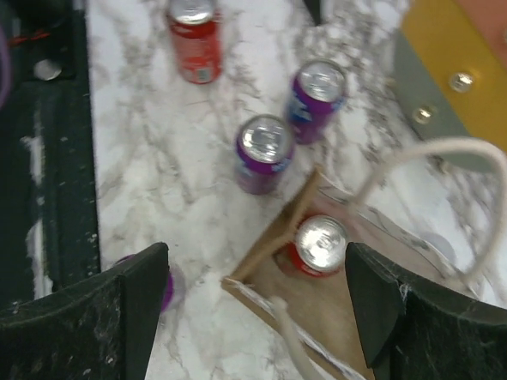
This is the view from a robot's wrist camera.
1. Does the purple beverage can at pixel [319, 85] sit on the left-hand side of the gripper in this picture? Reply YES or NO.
NO
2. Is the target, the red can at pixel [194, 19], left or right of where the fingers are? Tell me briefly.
For the red can at pixel [194, 19], it's left.
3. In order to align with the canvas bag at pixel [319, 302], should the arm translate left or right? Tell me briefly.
Right, that's it.
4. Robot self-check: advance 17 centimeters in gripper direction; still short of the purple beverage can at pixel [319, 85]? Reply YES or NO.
YES
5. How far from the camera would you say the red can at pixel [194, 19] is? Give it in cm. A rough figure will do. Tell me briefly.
Roughly 36 centimeters from the viewpoint.
